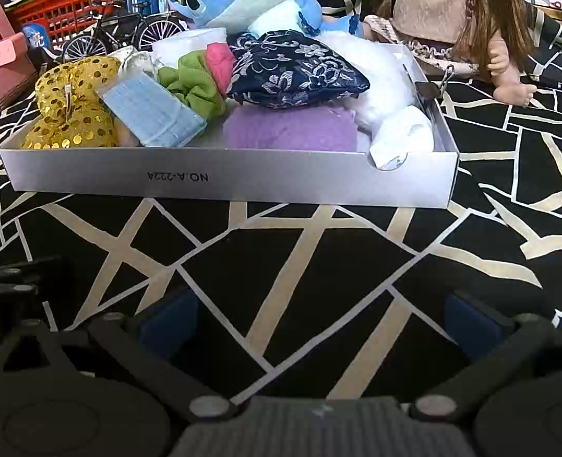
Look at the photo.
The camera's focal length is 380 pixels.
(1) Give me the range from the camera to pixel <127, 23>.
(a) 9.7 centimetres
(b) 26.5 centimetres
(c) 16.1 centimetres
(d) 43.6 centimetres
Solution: (d)
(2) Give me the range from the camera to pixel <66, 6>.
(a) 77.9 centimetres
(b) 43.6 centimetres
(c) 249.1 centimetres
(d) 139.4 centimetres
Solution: (b)
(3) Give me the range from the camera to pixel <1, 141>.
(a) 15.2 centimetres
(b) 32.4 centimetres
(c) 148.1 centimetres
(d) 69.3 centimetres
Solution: (b)
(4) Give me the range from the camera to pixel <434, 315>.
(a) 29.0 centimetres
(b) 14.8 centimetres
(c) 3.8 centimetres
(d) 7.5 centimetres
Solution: (b)
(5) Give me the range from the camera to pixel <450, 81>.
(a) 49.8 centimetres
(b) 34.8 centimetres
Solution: (b)
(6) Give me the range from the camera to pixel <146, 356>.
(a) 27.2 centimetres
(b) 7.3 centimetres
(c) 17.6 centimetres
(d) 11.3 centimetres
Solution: (b)
